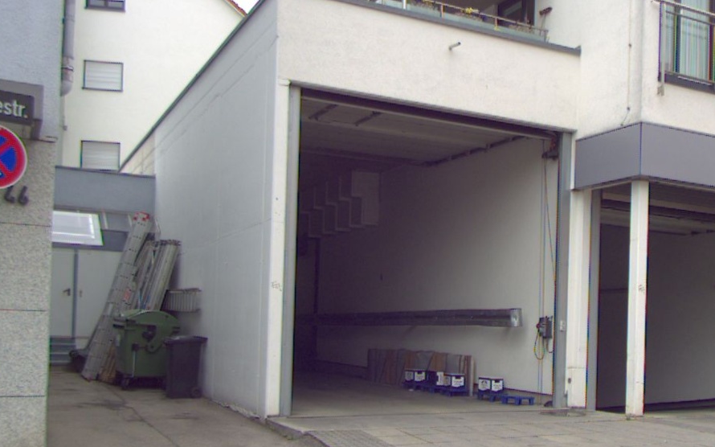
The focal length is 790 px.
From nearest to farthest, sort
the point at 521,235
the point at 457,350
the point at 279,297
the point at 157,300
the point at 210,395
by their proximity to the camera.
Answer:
the point at 279,297, the point at 210,395, the point at 521,235, the point at 457,350, the point at 157,300

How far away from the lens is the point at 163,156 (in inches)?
727

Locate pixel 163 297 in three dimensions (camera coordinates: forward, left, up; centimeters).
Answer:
(1686, 403, -150)

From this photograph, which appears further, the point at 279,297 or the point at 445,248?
the point at 445,248

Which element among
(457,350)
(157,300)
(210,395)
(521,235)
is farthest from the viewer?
(157,300)

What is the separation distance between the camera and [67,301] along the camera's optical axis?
19046 mm

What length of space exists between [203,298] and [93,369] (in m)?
4.16

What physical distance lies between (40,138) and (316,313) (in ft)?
49.8

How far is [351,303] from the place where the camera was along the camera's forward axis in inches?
841

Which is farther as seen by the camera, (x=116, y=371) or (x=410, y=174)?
(x=410, y=174)

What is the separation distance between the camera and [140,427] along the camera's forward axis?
33.2 ft

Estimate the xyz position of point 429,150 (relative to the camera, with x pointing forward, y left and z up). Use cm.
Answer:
(1707, -156, 148)

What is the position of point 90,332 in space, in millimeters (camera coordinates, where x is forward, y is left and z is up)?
(19023, 6261, -2477)

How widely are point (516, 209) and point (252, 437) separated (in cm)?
726

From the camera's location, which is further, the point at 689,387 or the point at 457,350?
the point at 689,387

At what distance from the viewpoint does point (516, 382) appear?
1418 cm

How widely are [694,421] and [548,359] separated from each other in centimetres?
292

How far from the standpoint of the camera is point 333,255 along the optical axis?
2284 cm

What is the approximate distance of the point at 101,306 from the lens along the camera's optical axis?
16883 millimetres

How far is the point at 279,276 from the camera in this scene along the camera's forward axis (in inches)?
442

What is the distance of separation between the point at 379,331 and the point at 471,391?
4.68 meters

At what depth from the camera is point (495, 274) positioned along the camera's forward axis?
49.5ft

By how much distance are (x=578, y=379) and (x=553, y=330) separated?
902 millimetres
